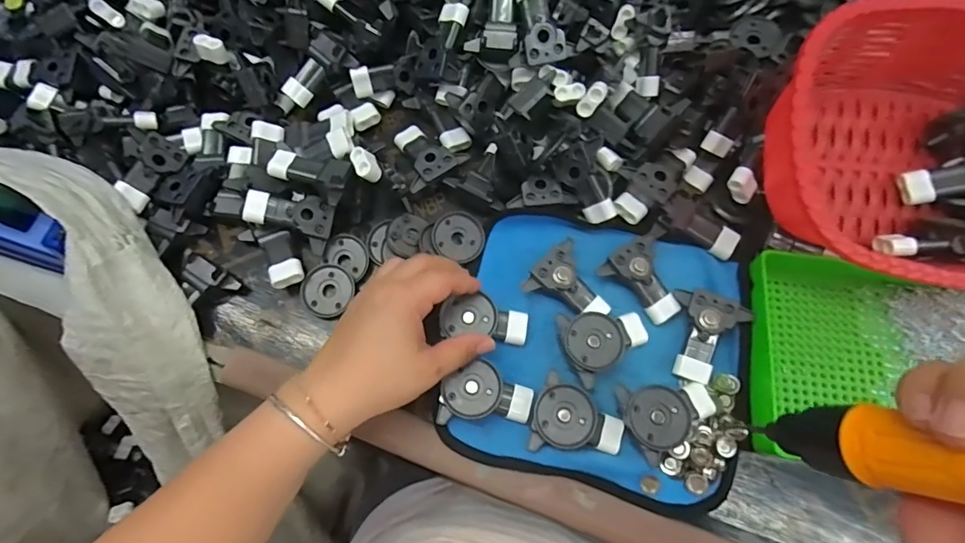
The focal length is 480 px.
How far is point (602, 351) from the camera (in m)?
0.346
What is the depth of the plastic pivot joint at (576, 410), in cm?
33.6
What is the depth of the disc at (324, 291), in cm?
38.2
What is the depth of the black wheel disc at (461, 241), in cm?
39.8
